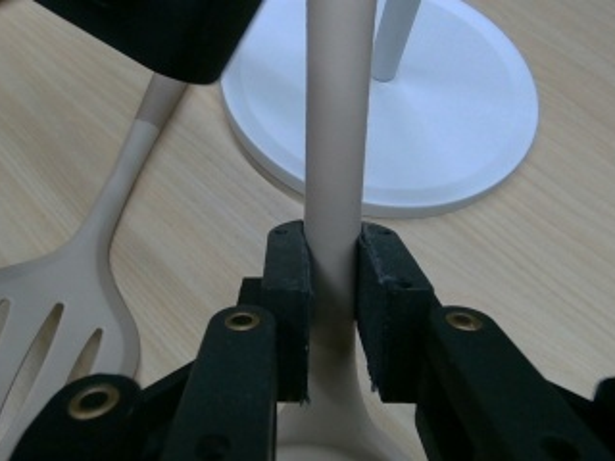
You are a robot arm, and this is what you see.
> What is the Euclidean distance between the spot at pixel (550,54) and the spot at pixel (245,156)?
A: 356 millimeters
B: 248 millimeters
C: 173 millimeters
B
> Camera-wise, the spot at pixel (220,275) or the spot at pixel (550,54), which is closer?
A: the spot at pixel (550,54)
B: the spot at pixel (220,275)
B
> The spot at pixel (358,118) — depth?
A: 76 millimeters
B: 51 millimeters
A
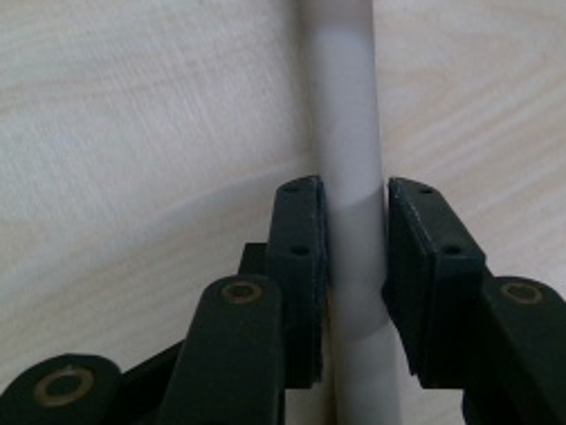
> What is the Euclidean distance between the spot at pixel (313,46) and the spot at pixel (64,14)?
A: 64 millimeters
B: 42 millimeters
A
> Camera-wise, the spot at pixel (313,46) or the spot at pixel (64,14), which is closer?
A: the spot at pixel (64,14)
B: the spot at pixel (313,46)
B
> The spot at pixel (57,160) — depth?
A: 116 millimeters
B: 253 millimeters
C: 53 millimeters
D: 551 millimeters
A
